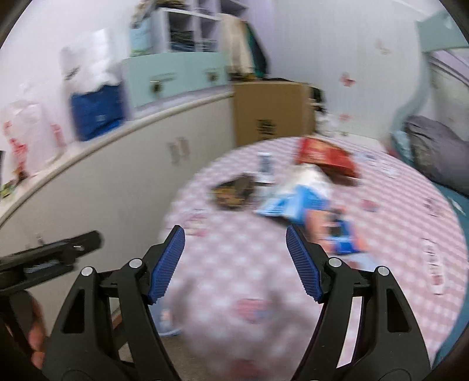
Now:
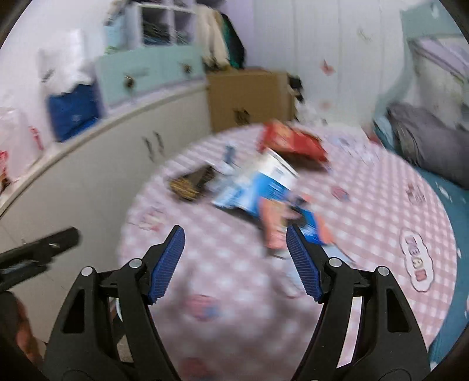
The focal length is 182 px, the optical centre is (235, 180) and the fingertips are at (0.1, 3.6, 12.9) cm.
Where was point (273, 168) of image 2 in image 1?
[312, 180]
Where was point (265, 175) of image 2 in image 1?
[306, 187]
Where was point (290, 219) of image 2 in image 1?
[330, 227]
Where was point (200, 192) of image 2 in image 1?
[245, 200]
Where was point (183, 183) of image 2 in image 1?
[227, 191]
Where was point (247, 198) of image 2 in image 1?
[291, 208]
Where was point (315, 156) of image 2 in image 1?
[347, 170]
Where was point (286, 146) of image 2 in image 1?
[321, 160]
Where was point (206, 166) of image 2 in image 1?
[246, 175]
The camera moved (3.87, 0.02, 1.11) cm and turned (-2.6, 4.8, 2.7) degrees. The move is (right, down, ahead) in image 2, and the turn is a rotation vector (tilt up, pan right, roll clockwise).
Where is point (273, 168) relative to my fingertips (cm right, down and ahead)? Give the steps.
Match in image 1: (312, 180)
Lens distortion: too large to triangulate
Estimated depth ≈ 23.7 cm
Right of the camera = (x − centre x) × depth ÷ focal length = (273 − 235) × 23.7 ÷ 182 = 4.9 cm
Down from the camera = (y − centre y) × depth ÷ focal length = (168 − 180) × 23.7 ÷ 182 = -1.6 cm
From the fingertips = (right, down, depth) − fingertips = (4.9, -1.6, 23.7) − (0.1, 3.6, 12.9) = (4.8, -5.2, 10.8) cm
Between the fingers? no
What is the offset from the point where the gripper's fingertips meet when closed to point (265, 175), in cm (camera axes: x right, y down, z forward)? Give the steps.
Match in image 1: (306, 187)
Lens distortion: too large to triangulate
Estimated depth ≈ 22.7 cm
Right of the camera = (x − centre x) × depth ÷ focal length = (265 − 235) × 22.7 ÷ 182 = 3.7 cm
Down from the camera = (y − centre y) × depth ÷ focal length = (175 − 180) × 22.7 ÷ 182 = -0.6 cm
From the fingertips = (right, down, depth) − fingertips = (3.7, -0.6, 22.7) − (0.1, 3.6, 12.9) = (3.6, -4.2, 9.8) cm
Between the fingers? no
